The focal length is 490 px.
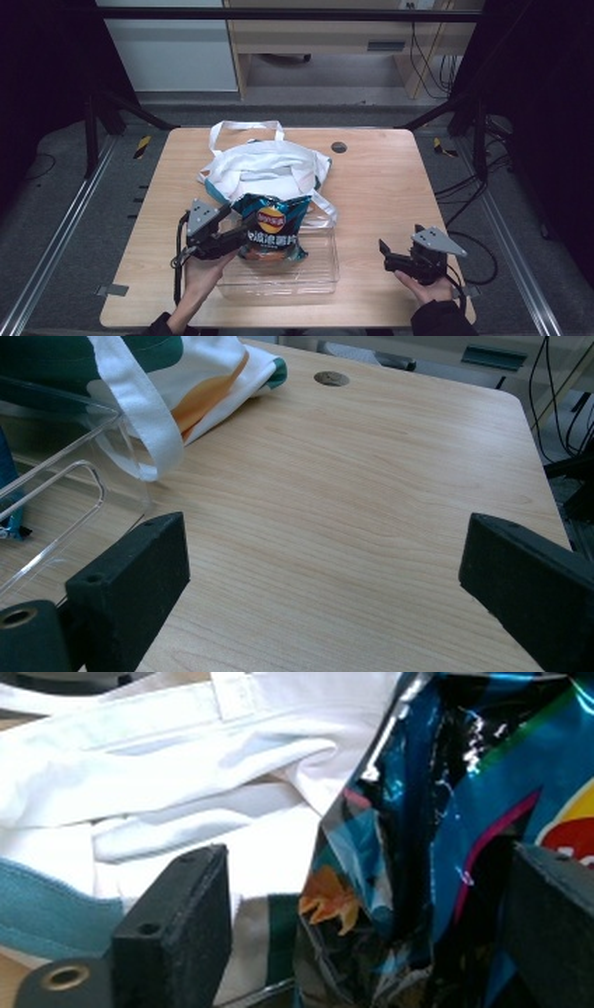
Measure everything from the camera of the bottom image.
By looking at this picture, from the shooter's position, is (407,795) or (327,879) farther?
(327,879)

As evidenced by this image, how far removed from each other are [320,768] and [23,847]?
0.20 meters

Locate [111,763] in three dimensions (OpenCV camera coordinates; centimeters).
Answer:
(-12.2, -5.0, 33.1)

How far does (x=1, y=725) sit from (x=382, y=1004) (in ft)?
1.47

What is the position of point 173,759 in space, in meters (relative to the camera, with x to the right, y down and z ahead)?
(-0.085, -0.056, 0.345)

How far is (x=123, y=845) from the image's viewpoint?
0.31m

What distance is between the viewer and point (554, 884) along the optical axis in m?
0.08

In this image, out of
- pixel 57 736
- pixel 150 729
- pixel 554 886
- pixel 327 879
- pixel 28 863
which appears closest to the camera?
pixel 554 886

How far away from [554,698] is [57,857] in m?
0.28

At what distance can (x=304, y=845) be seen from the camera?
1.068ft

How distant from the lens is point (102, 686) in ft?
5.74

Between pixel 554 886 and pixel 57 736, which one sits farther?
pixel 57 736

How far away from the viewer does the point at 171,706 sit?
1.137ft

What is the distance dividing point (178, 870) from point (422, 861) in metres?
0.05

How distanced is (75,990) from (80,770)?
0.935ft

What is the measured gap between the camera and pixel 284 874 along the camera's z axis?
0.990ft

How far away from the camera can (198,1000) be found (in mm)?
85

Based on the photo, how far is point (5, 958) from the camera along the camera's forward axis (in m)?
0.26

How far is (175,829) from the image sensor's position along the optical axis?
323 mm

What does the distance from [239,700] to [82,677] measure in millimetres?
1530

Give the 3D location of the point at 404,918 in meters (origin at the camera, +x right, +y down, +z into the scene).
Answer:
(0.021, 0.016, 0.097)

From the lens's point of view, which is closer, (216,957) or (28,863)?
(216,957)

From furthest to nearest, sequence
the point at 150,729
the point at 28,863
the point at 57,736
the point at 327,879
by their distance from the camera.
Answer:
the point at 150,729 → the point at 57,736 → the point at 28,863 → the point at 327,879
